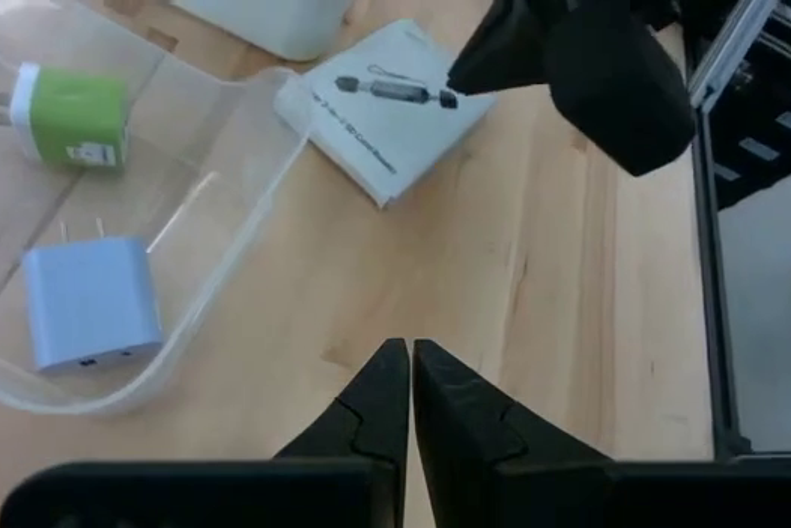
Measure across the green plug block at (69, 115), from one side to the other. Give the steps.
Real size ≈ 3.8 cm
Edges: (63, 164), (75, 72)
Size in the image = √((75 - 63)² + (164 - 72)²) = 93 px
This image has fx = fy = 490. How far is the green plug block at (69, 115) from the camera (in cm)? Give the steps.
Distance = focal length · real size / size in the image = 490 · 3.8 / 93 = 20.0 cm
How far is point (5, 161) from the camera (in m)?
0.213
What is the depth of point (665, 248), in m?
0.326
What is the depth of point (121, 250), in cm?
18.3
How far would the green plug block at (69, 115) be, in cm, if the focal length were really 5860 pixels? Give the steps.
Distance = focal length · real size / size in the image = 5860 · 3.8 / 93 = 239.4 cm
